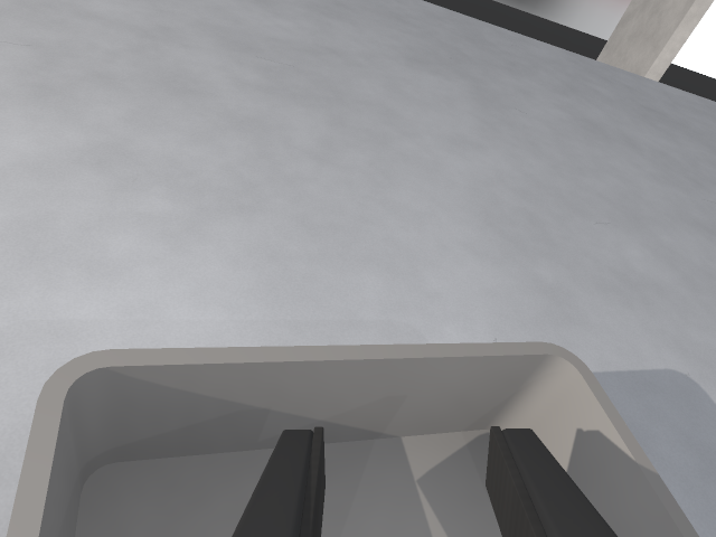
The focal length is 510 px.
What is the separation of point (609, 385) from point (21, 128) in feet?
0.888

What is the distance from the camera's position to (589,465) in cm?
13.6

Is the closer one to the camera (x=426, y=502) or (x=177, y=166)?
(x=426, y=502)

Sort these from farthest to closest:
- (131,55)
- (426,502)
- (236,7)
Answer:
(236,7), (131,55), (426,502)

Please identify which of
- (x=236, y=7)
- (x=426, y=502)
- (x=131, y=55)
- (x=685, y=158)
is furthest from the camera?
(x=685, y=158)

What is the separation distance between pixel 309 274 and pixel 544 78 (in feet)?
1.354

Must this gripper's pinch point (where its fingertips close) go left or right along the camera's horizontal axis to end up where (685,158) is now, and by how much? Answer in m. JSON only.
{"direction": "right", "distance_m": 0.278}

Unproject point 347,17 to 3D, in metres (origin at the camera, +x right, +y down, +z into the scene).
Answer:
(-0.010, -0.233, 0.470)

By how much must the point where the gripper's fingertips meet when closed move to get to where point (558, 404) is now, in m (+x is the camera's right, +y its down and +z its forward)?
(0.047, -0.003, 0.033)

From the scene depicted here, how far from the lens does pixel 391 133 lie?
1.042 ft

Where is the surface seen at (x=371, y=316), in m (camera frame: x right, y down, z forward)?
(0.005, 0.018, 0.196)

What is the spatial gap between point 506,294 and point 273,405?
138 millimetres

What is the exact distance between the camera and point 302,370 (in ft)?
0.391

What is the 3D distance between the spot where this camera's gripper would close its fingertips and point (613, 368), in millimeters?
139

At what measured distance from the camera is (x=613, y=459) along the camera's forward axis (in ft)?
0.421

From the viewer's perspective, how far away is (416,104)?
1.194 ft

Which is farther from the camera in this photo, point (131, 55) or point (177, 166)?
point (131, 55)

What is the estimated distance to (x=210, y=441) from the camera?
0.132 metres

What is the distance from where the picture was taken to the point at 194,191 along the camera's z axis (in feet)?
0.725

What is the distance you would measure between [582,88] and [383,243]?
0.398 meters

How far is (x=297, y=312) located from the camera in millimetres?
187

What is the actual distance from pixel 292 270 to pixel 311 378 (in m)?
0.085

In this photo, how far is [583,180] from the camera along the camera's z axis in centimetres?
34.8

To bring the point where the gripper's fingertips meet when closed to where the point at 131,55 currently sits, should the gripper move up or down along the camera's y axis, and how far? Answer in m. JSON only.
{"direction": "up", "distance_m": 0.167}

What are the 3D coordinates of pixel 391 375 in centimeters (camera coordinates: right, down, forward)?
(0.8, 2.7, 13.0)

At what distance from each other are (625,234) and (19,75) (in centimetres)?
34.2
